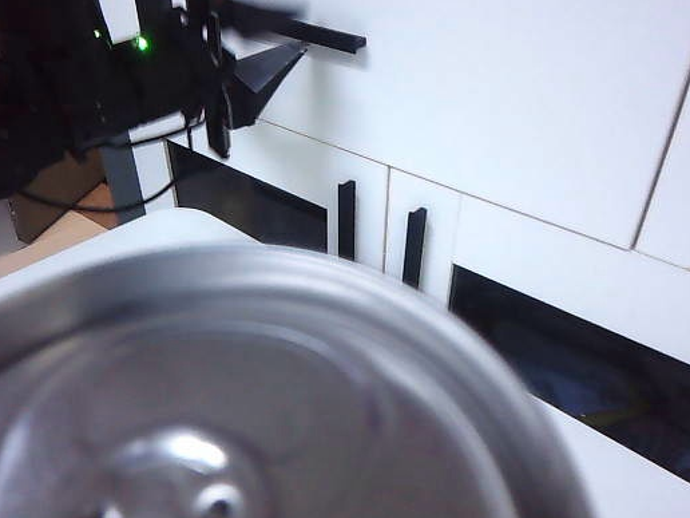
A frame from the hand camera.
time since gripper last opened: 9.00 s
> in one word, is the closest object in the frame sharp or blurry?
Blurry
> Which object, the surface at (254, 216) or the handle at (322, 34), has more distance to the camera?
surface at (254, 216)
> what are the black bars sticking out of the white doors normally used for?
pulling the doors open
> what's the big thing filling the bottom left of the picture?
a round, shiny silver metal lid or pan
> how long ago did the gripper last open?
The gripper last opened 9.00 s ago.
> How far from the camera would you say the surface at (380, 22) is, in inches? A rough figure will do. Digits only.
18
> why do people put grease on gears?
Grease cuts friction and wear between the teeth as they mesh.
